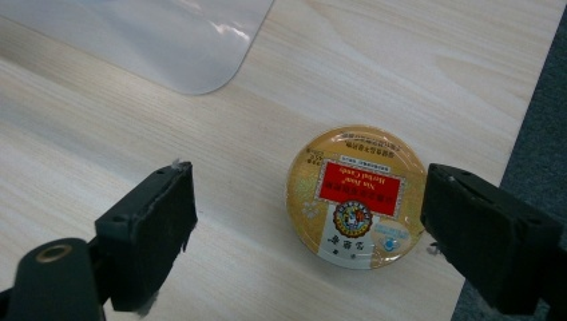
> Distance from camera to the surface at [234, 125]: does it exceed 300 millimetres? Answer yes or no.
No
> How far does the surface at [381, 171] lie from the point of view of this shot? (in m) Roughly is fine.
0.14
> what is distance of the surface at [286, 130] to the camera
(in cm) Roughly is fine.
17
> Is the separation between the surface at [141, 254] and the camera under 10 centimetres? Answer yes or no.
Yes
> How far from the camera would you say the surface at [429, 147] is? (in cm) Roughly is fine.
17
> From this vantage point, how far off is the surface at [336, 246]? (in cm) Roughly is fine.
14
